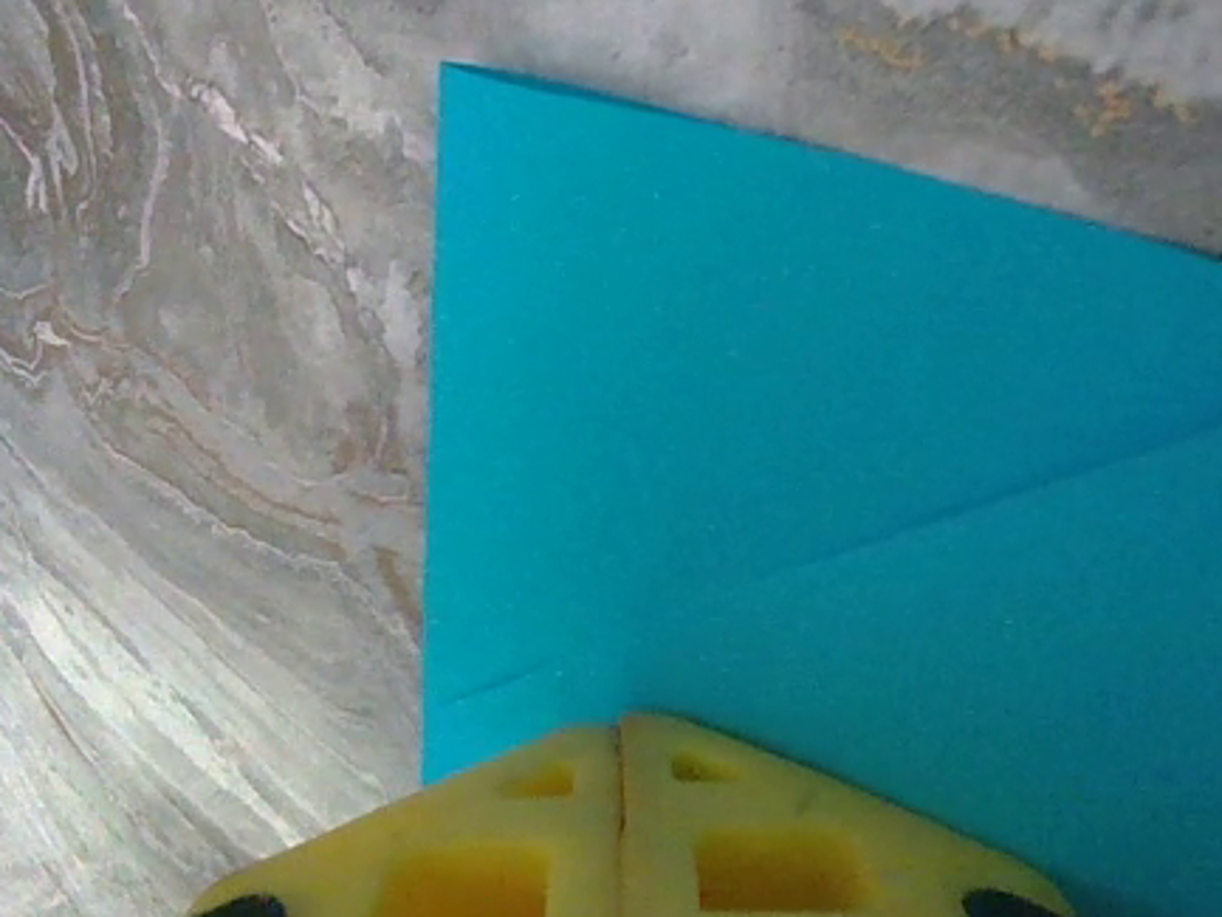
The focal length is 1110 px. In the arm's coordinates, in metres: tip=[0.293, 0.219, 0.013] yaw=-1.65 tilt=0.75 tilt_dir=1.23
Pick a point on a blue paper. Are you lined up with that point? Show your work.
Blue paper: at (757, 376)
Going straight down, the gripper lands at: (641, 762)
Gap right in the picture ≈ 0.013 m
Gap up in the picture ≈ 0.037 m
Picture right, in the arm's axes = (cos(yaw), sin(yaw)) = (cos(-1.65), sin(-1.65)) = (-0.079, -0.997)
Picture up, in the arm's axes = (-sin(yaw), cos(yaw)) = (0.997, -0.079)
Move = gap right × picture right + gap up × picture up = 0.013 × (-0.079, -0.997) + 0.037 × (0.997, -0.079) = (0.036, -0.016) m
Goal = tip + move = (0.293, 0.219) + (0.036, -0.016) = (0.329, 0.203) m
Length of the move = √(0.036² + (-0.016)²) = 0.039 m
Lined up (within 0.02 m)? 0.039 ≥ 0.02, so no
